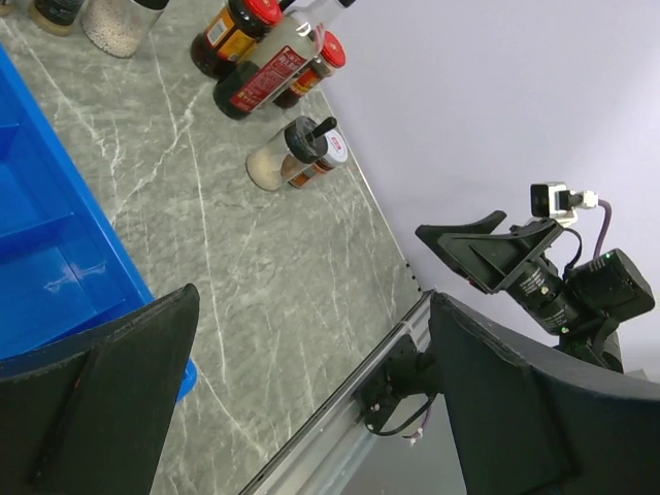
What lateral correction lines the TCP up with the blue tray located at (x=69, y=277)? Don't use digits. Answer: Twenty-three centimetres to the left
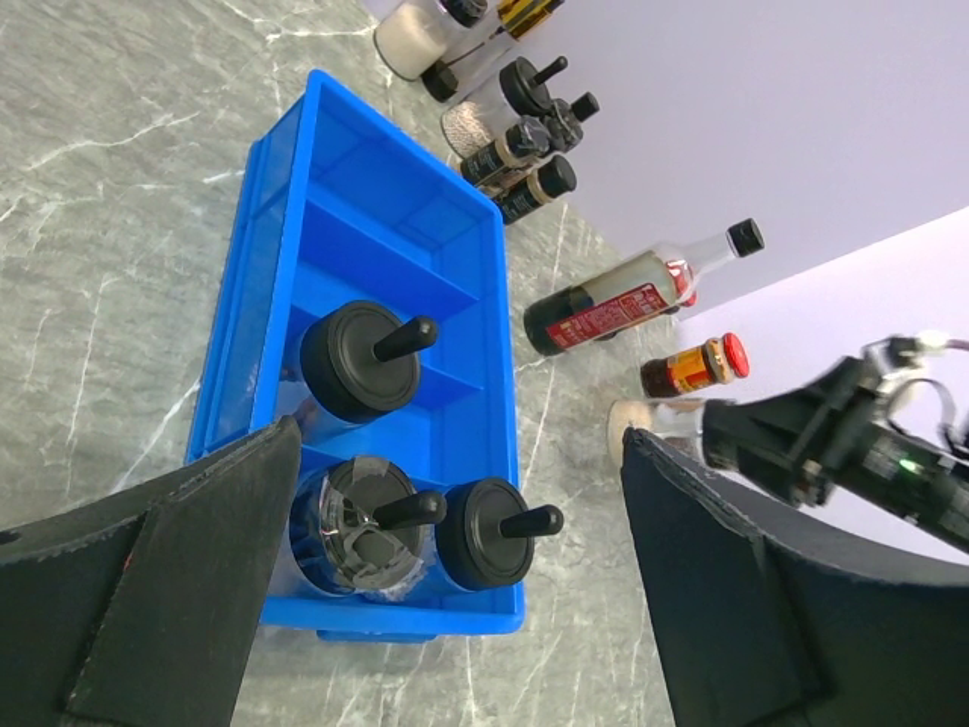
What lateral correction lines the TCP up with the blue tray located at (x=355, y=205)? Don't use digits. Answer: Eleven centimetres to the left
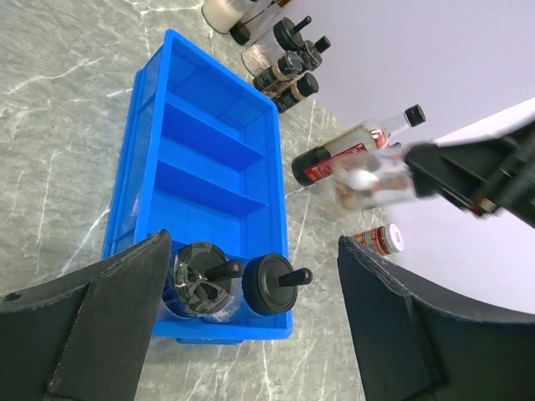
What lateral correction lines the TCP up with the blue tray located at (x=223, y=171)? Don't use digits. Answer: Six centimetres to the left
